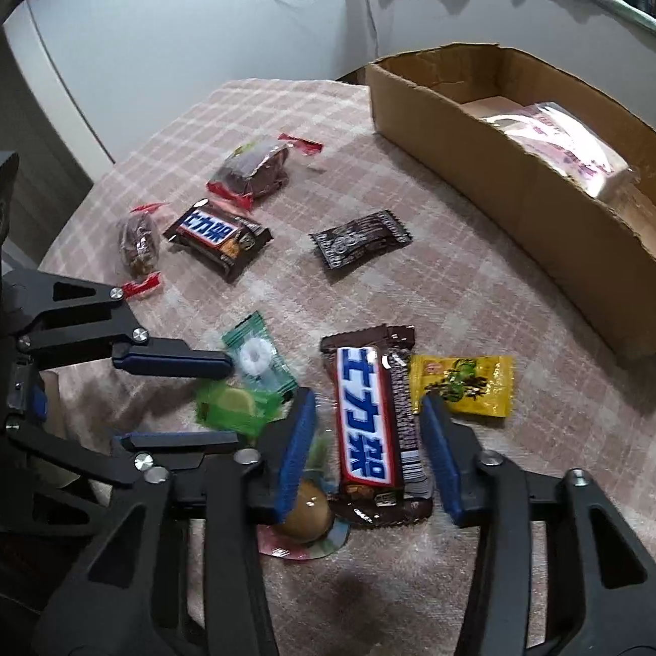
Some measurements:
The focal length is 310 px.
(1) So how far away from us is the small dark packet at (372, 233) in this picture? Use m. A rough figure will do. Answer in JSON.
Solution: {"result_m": 0.16}
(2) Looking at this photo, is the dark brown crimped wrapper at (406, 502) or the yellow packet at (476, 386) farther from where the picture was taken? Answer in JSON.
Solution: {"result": "yellow packet"}
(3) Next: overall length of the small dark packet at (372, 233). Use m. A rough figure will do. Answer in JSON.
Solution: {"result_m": 0.05}
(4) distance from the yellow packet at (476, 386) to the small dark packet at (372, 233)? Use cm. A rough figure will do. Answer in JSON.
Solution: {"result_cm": 10}
